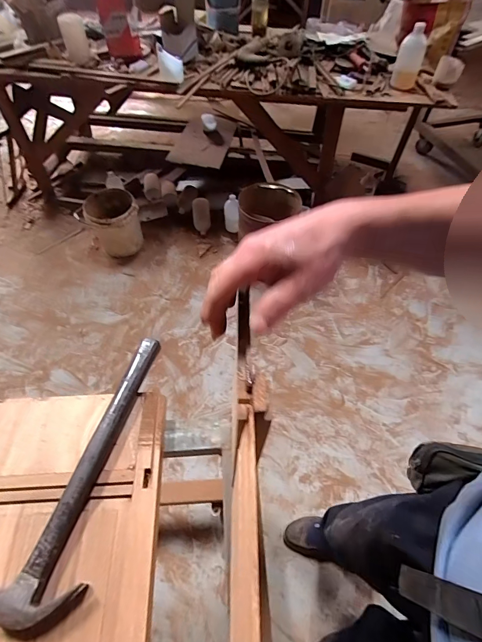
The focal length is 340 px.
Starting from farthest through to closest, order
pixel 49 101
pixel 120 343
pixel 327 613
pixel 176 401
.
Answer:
pixel 49 101 → pixel 120 343 → pixel 176 401 → pixel 327 613

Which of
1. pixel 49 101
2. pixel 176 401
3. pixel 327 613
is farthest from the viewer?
pixel 49 101

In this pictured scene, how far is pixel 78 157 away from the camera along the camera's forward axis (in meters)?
2.064

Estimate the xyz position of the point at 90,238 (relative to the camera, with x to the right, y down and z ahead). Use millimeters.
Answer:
(-804, -443, 1825)

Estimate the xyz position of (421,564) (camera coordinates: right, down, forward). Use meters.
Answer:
(0.241, 0.326, 0.460)

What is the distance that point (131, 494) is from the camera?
0.504 m

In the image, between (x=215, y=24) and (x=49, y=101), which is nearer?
(x=215, y=24)

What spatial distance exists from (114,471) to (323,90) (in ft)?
4.927

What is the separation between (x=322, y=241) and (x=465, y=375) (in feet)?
4.839

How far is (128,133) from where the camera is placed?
7.184 feet

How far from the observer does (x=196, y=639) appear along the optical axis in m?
0.965

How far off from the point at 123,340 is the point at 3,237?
0.945m

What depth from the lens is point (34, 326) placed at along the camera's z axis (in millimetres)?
1532

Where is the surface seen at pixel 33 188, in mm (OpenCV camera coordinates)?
(-1190, -765, 1961)

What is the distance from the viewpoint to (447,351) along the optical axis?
148.3 centimetres

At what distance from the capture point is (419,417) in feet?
4.318

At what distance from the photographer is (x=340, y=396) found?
137.1 cm

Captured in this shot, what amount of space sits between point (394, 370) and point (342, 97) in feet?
3.715

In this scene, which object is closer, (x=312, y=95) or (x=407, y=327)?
(x=312, y=95)

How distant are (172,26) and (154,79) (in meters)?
0.259

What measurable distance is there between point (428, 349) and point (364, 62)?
1257 mm

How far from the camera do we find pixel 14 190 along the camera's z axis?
1.949 m

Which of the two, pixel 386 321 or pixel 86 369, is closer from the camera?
pixel 86 369
